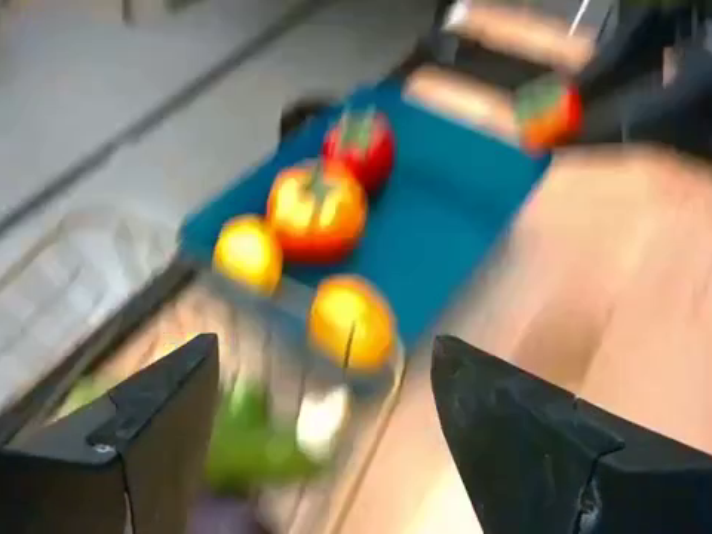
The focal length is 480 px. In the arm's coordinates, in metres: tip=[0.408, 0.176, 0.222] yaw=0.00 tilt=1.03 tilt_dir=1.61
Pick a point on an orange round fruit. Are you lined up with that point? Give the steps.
Orange round fruit: at (352, 334)
Spot straight below the gripper: below the picture
Gap right in the picture ≈ 0.020 m
Gap up in the picture ≈ 0.110 m
Picture right, in the arm's axes = (cos(yaw), sin(yaw)) = (cos(0.00), sin(0.00)) = (1.000, 0.000)
Picture up, in the arm's axes = (-sin(yaw), cos(yaw)) = (0.000, 1.000)
Move = gap right × picture right + gap up × picture up = 0.020 × (1.000, 0.000) + 0.110 × (0.000, 1.000) = (0.020, 0.110) m
Goal = tip + move = (0.408, 0.176) + (0.020, 0.110) = (0.428, 0.286) m
Length of the move = √(0.020² + 0.110²) = 0.112 m
Lined up (within 0.02 m)? 0.112 ≥ 0.02, so no
